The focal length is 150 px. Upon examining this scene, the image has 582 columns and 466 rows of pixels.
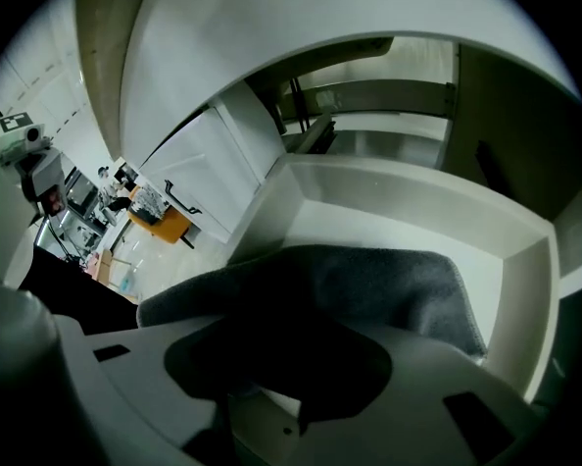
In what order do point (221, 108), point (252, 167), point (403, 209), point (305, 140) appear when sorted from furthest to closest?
point (305, 140)
point (252, 167)
point (403, 209)
point (221, 108)

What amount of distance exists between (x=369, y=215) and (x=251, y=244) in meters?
0.12

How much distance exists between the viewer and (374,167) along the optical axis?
100 millimetres

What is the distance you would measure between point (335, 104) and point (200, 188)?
42.3 cm

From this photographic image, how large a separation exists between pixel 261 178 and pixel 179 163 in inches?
5.47

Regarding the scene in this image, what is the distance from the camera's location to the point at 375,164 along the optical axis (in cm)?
9.9

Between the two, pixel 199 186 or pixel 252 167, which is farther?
pixel 199 186

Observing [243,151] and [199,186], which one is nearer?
[243,151]

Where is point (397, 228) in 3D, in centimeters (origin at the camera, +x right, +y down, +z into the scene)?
(10.0, -0.5, 12.4)

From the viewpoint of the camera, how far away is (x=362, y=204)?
136 mm

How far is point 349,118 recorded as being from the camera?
36.1 centimetres

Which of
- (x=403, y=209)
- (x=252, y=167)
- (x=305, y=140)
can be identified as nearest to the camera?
(x=403, y=209)

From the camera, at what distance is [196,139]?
11.2cm

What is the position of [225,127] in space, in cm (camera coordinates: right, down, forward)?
(-5.2, -8.8, 10.0)

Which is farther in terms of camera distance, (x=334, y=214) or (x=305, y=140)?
(x=305, y=140)

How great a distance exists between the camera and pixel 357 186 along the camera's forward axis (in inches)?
4.81

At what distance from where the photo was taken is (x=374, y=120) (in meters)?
0.33

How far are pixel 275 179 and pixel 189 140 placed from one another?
0.10m

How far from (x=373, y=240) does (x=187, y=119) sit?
0.20 meters

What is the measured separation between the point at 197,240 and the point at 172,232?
0.26 metres

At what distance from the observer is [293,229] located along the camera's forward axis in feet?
0.55

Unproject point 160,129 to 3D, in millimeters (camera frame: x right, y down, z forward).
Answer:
(-152, -123, 116)

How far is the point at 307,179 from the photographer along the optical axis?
0.14 m
